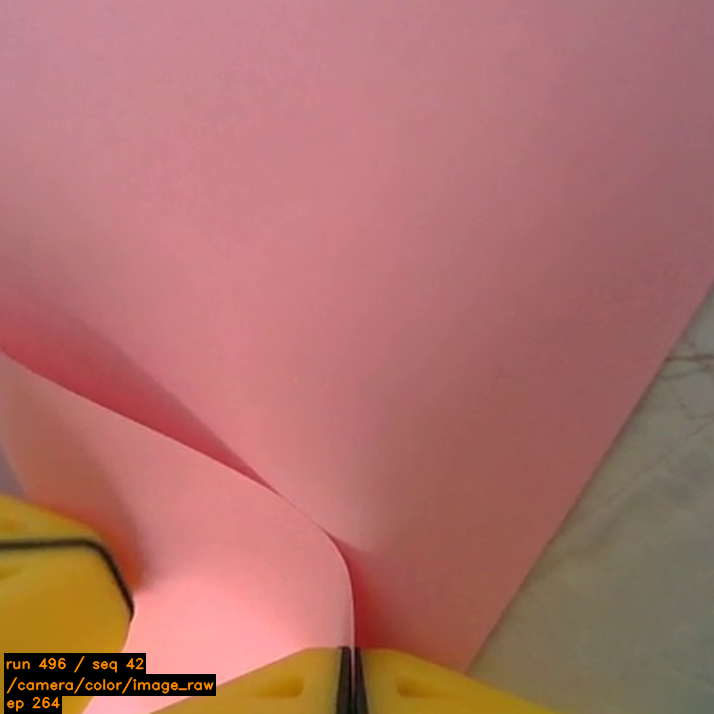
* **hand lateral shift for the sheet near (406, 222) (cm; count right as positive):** 0.5
